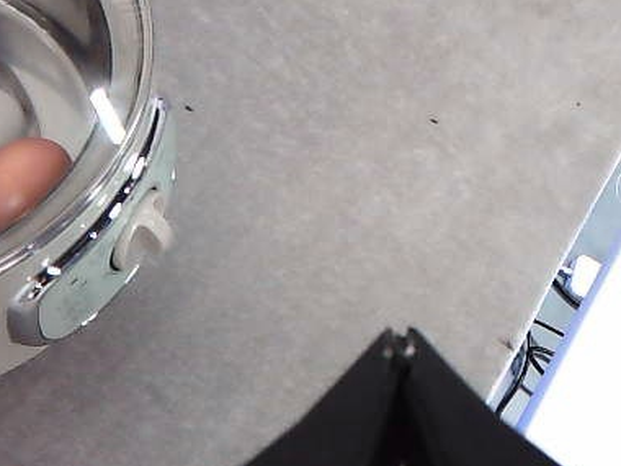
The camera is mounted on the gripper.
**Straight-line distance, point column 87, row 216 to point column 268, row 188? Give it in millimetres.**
172

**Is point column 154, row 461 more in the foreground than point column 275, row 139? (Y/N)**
Y

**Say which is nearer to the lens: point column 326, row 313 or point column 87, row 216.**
point column 87, row 216

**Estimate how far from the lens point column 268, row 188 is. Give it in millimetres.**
462

